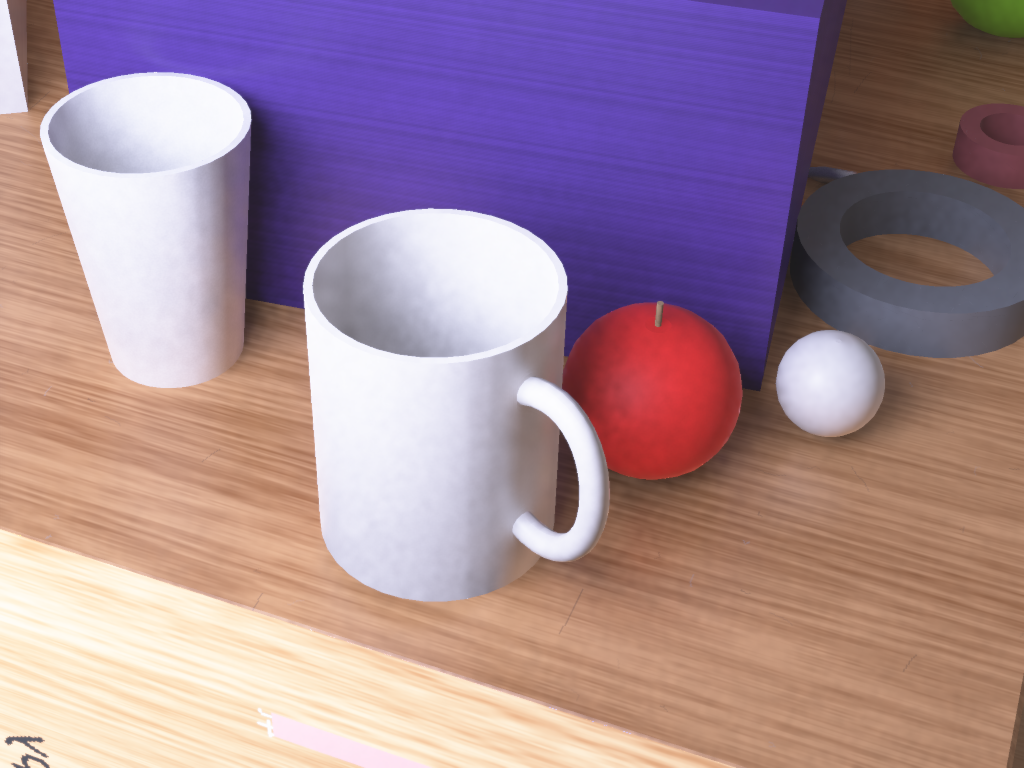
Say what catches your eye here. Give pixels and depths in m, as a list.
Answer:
- ball (830,383): 0.615 m

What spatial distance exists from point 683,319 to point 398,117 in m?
0.139

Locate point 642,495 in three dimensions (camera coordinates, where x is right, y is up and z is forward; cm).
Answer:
(5.0, -4.3, 61.4)

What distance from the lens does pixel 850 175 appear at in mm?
753

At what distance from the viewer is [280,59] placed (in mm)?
624

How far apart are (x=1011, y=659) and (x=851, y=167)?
0.323 metres

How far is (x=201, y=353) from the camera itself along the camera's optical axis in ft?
2.129

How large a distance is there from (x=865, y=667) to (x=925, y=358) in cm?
18.2

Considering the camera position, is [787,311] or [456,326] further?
[787,311]

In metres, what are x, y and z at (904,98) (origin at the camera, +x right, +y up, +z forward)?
(0.212, 0.154, 0.860)

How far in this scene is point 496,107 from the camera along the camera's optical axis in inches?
24.12

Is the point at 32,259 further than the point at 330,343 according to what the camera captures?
Yes

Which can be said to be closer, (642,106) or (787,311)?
(642,106)

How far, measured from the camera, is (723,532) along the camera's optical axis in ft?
1.968

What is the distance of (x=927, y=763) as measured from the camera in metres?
0.519

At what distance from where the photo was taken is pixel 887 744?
525 millimetres

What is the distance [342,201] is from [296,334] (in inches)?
2.56

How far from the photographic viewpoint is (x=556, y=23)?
584 mm
